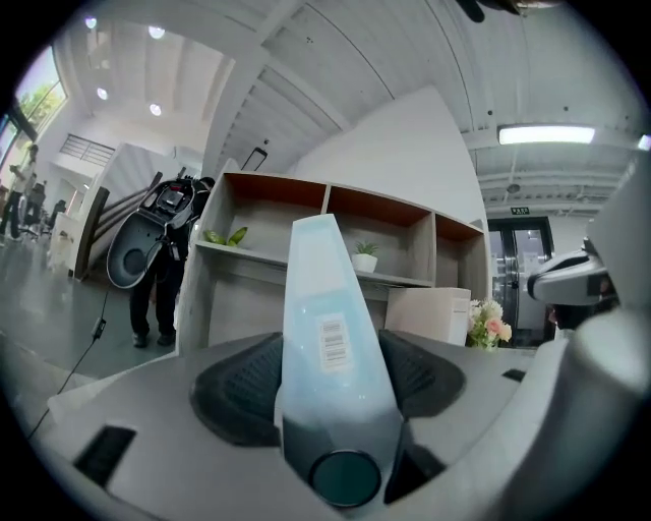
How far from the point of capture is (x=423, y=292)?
0.293 m

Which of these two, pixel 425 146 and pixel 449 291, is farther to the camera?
pixel 425 146

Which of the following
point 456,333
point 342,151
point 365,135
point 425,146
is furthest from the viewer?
point 342,151

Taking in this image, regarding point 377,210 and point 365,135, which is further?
point 365,135

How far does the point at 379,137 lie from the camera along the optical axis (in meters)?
1.060

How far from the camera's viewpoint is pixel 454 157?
61.9 cm

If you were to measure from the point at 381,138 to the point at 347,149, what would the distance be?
15.79 inches

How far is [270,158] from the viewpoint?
7.130 feet

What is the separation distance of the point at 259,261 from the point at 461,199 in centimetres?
89.3

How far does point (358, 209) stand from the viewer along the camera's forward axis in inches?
18.16

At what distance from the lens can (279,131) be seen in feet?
5.510

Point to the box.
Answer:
[328, 315]

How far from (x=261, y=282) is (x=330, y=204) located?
1.032 feet

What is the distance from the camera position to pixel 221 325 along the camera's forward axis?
0.399 meters

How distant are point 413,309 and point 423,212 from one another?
10.99 inches

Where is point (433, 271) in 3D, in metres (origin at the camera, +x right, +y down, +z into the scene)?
(0.274, 0.032, 0.353)

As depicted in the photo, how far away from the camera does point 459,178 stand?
23.31 inches

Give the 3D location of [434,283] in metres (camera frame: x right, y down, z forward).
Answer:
(0.274, 0.063, 0.347)
